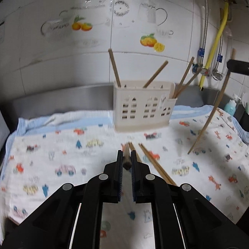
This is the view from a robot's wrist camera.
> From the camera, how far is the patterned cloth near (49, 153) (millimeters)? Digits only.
273
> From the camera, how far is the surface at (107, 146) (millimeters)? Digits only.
315
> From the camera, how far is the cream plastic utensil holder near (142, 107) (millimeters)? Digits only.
321
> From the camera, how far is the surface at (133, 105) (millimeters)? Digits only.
314
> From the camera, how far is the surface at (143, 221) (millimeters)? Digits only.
165
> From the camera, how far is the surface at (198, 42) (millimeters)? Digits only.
356
